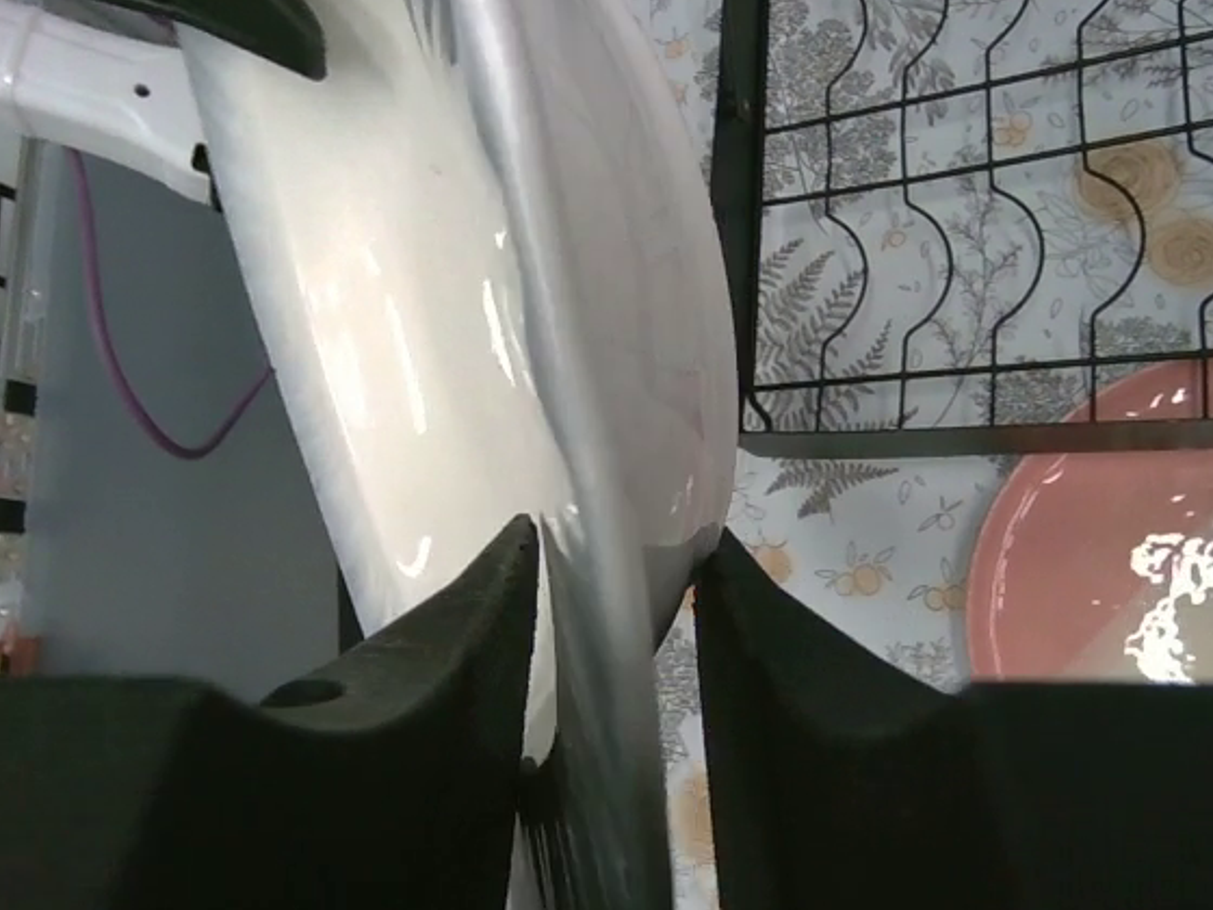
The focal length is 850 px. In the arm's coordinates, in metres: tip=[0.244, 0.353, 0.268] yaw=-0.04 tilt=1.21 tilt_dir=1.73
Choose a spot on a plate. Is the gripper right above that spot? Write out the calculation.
Plate: pixel (1123, 566)
Where the gripper would land: (899, 615)
Offset right in the picture ~ 0.085 m
Offset up in the picture ~ 0.014 m
Picture right, in the arm's axes = (cos(yaw), sin(yaw)) = (cos(-0.04), sin(-0.04)) = (0.999, -0.040)
Picture up, in the arm's axes = (-sin(yaw), cos(yaw)) = (0.040, 0.999)
Move = offset right * picture right + offset up * picture up = 0.085 * (0.999, -0.040) + 0.014 * (0.040, 0.999) = (0.085, 0.011) m
New position = tip + move = (0.244, 0.353) + (0.085, 0.011) = (0.329, 0.364) m
Distance to move = sqrt(0.085**2 + 0.011**2) = 0.086 m
Lined up (within 0.02 m)? 0.086 >= 0.02, so no
